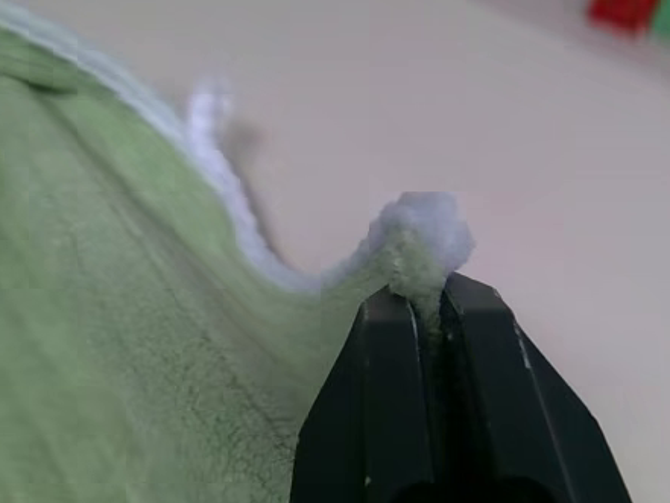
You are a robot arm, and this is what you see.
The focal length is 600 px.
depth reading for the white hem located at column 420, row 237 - 90 mm
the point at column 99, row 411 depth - 146 mm
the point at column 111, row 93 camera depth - 234 mm
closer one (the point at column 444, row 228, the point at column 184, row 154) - The point at column 444, row 228
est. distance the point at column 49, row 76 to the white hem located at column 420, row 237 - 205 mm
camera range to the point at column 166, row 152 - 212 mm
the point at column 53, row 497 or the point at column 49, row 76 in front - The point at column 53, row 497
